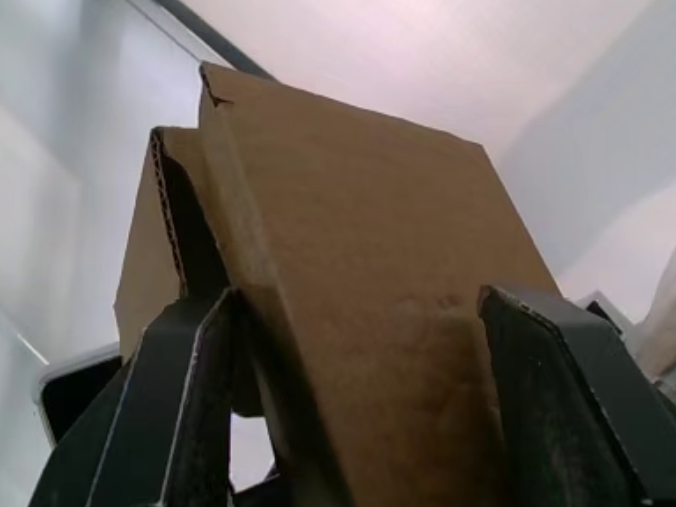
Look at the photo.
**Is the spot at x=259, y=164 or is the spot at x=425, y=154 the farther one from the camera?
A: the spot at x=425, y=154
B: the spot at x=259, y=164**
A

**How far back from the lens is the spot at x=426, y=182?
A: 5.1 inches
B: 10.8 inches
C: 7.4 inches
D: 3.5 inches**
A

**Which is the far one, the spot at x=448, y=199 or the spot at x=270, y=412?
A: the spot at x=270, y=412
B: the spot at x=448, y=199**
B

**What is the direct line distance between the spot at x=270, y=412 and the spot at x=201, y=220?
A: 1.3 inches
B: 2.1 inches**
A

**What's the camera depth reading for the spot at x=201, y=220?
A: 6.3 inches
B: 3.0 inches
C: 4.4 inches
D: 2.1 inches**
C

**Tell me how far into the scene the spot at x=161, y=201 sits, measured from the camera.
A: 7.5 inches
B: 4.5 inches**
B

